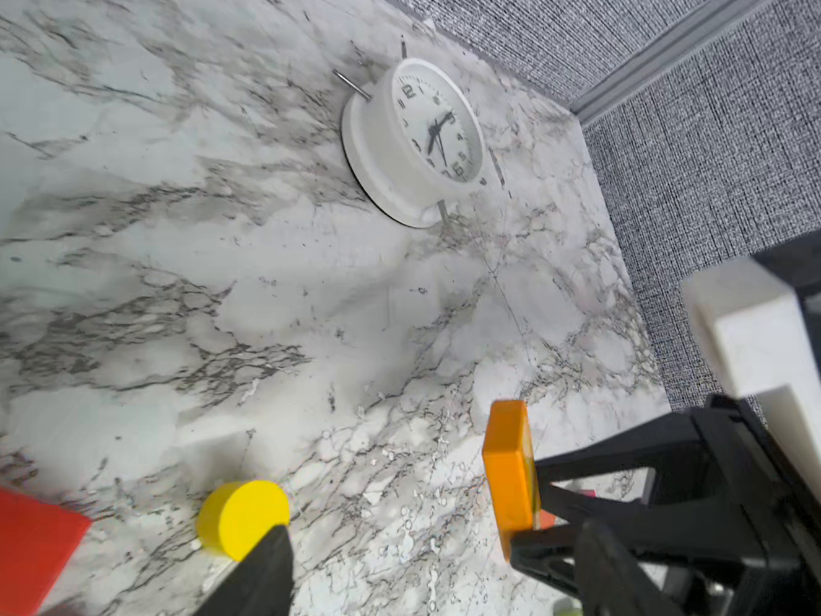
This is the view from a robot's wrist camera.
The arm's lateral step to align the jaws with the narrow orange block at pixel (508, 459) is 3 cm to the right.
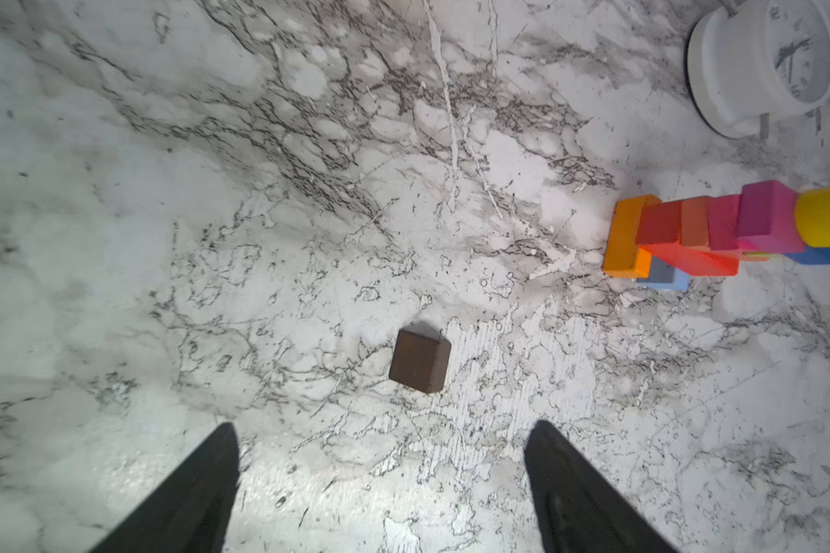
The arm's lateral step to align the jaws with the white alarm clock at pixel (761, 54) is 31 cm to the right.
